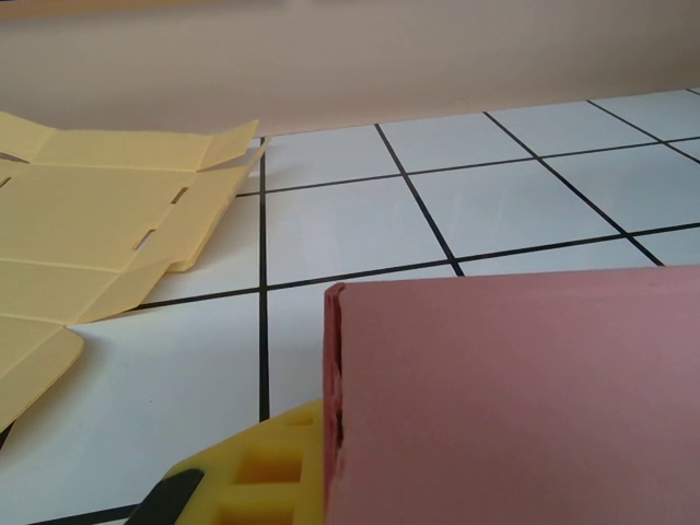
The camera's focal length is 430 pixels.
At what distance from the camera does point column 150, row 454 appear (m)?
0.154 m
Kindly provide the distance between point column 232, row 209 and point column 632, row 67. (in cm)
41.4 cm
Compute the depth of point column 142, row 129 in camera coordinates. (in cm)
39.0 cm
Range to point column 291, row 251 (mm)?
243 mm
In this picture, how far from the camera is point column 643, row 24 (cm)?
40.0 cm
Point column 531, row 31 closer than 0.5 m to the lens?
yes
